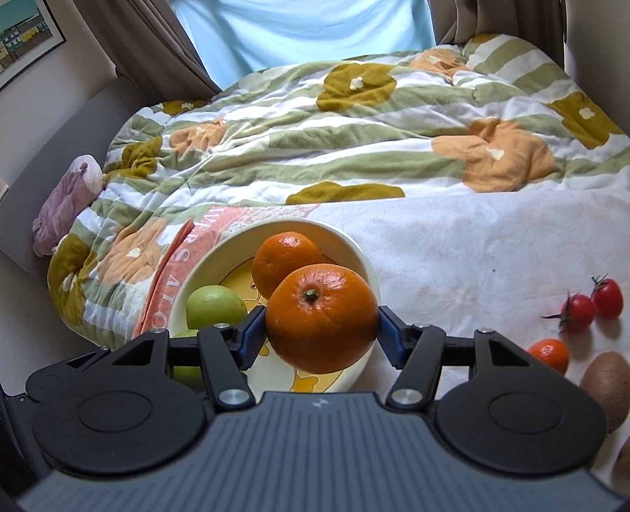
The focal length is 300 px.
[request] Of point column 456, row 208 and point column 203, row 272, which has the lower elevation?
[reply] point column 456, row 208
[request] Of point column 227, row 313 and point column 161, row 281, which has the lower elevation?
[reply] point column 161, row 281
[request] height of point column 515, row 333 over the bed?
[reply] 0.0 cm
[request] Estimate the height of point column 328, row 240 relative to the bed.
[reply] 3.1 cm
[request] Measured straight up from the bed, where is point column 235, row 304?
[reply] 3.9 cm
